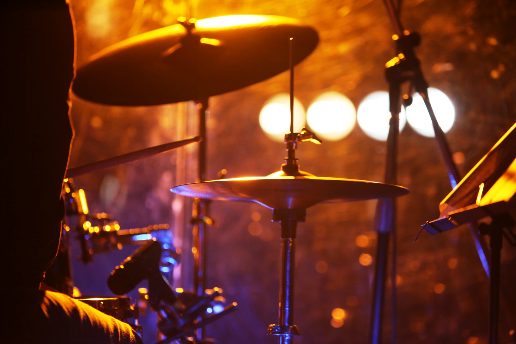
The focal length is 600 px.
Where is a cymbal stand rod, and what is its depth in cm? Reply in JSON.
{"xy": [199, 212], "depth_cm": 124.9}
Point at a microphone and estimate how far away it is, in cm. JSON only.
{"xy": [135, 268], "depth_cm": 96.5}
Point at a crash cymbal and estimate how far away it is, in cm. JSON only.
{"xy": [194, 61], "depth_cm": 113.3}
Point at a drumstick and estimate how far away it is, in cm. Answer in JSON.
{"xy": [128, 158], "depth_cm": 93.4}
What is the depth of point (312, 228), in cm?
168.0
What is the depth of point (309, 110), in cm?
176.3
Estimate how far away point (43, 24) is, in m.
0.72
